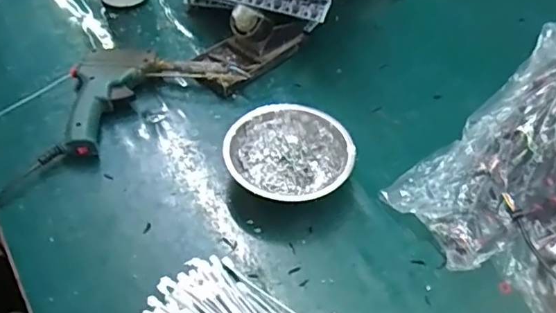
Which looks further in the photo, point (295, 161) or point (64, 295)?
point (295, 161)

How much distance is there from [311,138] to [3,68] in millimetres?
397

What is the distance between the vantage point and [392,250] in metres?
0.51

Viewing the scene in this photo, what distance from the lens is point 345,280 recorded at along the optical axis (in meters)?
0.49

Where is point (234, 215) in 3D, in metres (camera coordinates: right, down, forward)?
(-0.043, 0.059, 0.530)

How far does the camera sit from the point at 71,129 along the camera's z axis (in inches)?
21.83

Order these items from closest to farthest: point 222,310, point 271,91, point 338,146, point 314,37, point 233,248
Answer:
point 222,310 → point 233,248 → point 338,146 → point 271,91 → point 314,37

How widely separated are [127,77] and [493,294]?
459 millimetres

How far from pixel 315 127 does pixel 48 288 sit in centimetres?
30.3

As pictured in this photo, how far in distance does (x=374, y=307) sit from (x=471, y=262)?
3.96 inches

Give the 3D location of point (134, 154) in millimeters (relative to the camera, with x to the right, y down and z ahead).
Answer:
(-155, -2, 580)

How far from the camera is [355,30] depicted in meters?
0.73

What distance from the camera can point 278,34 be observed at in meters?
0.66

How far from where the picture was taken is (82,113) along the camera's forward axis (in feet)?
1.91

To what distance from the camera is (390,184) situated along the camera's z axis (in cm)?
55.6

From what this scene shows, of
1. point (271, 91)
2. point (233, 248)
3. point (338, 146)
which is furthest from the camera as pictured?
point (271, 91)

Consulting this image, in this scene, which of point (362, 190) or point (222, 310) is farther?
point (362, 190)

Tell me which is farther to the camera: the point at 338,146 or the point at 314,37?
the point at 314,37

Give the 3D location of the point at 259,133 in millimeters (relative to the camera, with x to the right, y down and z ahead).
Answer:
(-20, -24, 578)

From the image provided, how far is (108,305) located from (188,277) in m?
0.07

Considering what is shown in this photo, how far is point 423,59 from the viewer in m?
0.70

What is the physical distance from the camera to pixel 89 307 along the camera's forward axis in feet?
1.51

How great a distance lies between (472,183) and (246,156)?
233mm
